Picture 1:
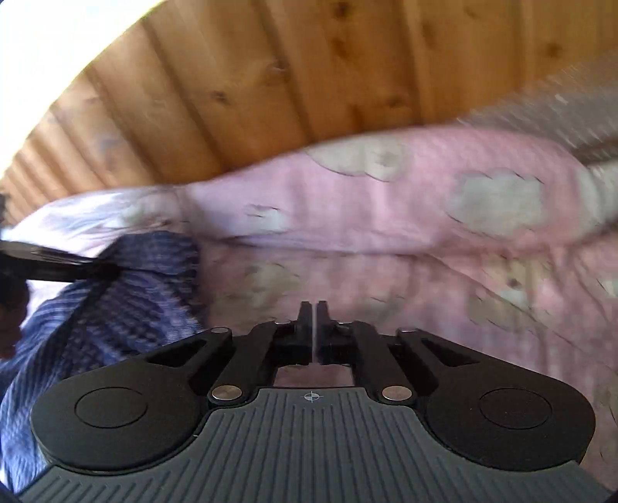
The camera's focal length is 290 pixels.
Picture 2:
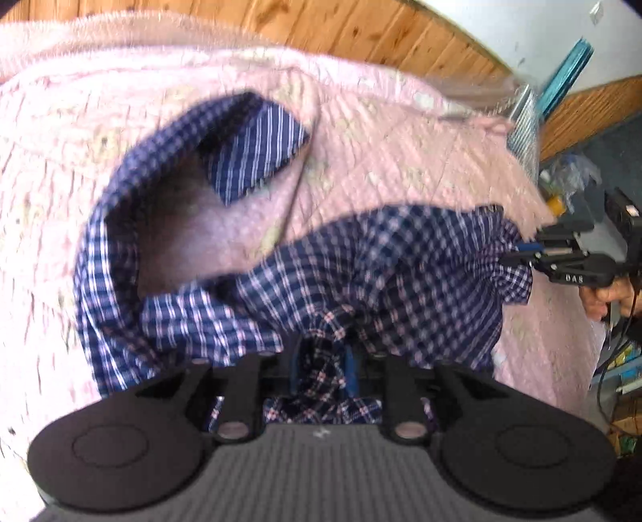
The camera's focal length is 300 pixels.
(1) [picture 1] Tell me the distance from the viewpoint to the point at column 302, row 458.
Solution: Approx. 43 mm.
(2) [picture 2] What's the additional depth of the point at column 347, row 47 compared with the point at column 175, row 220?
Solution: Approx. 229 mm.
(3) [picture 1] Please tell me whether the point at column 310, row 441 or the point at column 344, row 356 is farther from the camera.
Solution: The point at column 344, row 356.
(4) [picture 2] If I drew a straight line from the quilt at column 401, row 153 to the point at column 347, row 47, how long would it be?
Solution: Approx. 262 mm.
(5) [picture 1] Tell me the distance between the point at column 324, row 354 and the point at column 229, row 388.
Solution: Approx. 43 mm.
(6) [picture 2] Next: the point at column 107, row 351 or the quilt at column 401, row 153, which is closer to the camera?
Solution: The point at column 107, row 351.
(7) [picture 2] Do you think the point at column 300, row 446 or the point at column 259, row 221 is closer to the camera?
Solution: The point at column 300, row 446.
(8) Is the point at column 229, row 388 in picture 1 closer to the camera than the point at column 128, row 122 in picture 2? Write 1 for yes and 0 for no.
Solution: 1
